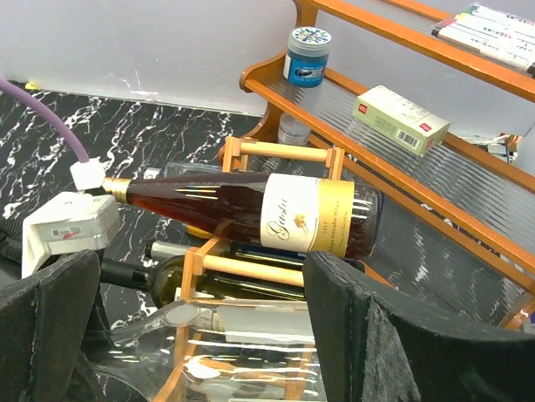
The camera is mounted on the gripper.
Query: The bottle at pixel (278, 211) is the target. Which way does the rack at pixel (455, 187) have to move in the image to reach it, right or left?
Result: left
Query: Does moving the gripper forward 10 cm result in the fingertips stopping short of the rack at pixel (455, 187)? (yes/no)
Result: yes
